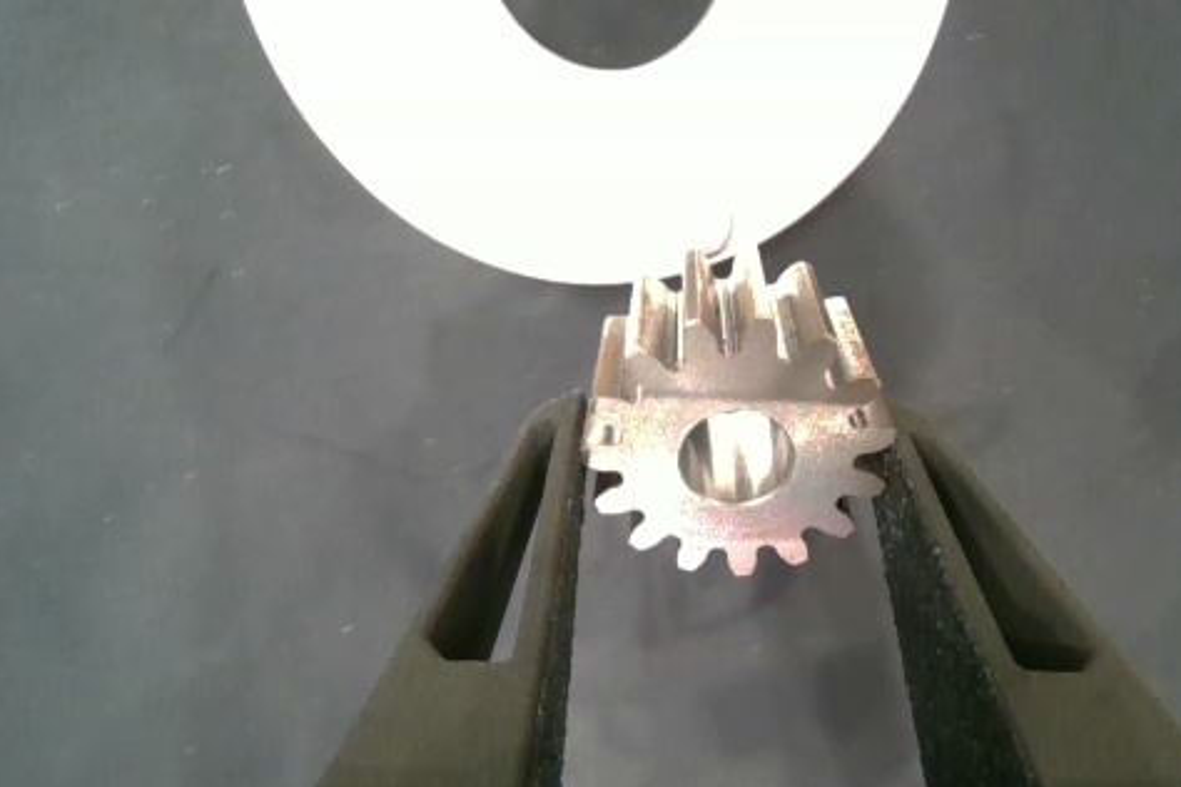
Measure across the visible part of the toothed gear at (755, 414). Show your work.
Real size ≈ 4.0 cm
Endpoints: (593, 386), (892, 438)
Size in the image = sqrt((892 - 593)^2 + (438 - 386)^2) = 303 px
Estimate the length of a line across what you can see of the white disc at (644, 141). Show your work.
Real size ≈ 11.6 cm
Endpoints: (322, 141), (878, 141)
Size in the image = 878 - 322 = 556 px
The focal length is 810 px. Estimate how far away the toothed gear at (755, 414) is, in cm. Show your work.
Depth = focal length * real size / size in the image = 810 * 4.0 / 303 = 10.7 cm
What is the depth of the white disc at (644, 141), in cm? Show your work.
Depth = focal length * real size / size in the image = 810 * 11.6 / 556 = 16.9 cm
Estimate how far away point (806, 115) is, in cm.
17.0
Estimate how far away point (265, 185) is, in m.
0.172
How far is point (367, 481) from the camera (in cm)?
20.5
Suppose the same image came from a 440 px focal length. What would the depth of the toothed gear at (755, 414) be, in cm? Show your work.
Depth = focal length * real size / size in the image = 440 * 4.0 / 303 = 5.8 cm
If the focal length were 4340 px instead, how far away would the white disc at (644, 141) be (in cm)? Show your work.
Depth = focal length * real size / size in the image = 4340 * 11.6 / 556 = 90.5 cm
